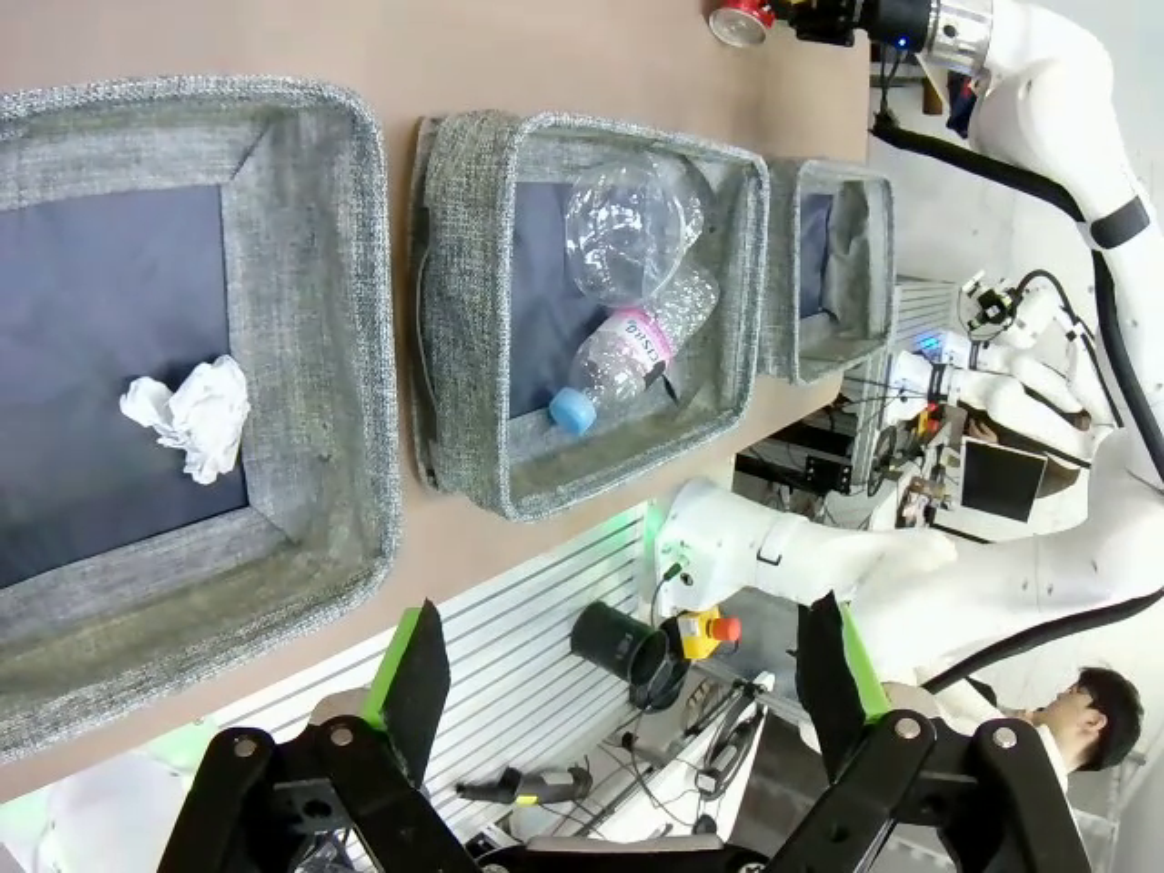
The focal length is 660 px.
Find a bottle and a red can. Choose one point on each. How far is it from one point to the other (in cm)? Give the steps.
Bottle: at (624, 355), depth ≈ 45.2 cm
Red can: at (741, 28), depth ≈ 48.9 cm
Offset in the image plane ≈ 32.3 cm
Depth offset = 48.9 − 45.2 = 3.7 cm
Distance = √(offset in the image plane² + depth offset²) = √(32.3² + 3.7²) = 32.5 cm
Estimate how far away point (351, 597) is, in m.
0.279
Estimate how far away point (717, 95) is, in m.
0.531
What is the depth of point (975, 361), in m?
1.779
